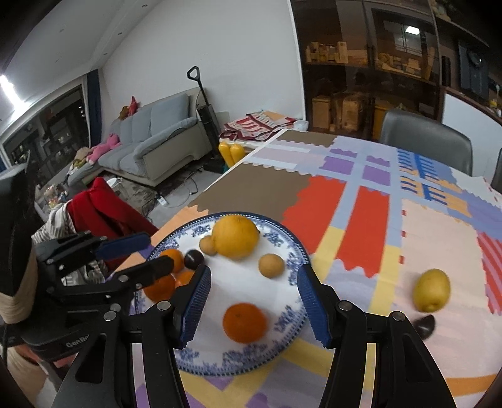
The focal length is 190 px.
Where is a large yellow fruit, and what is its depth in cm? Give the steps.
Pixel: (235, 236)
Edges: (212, 228), (257, 245)
Span in the image = √((257 - 212)² + (245 - 228)²) = 48 px
Real span ≈ 5.2 cm
Distance = focal length · real span / span in the image = 190 · 5.2 / 48 = 20.6 cm
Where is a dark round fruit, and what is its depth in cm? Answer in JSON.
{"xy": [194, 259], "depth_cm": 21.4}
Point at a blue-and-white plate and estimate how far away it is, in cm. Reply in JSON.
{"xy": [282, 342], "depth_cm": 14.4}
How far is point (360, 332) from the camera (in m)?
0.056
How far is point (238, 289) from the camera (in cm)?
20.0
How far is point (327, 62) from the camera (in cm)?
78.6
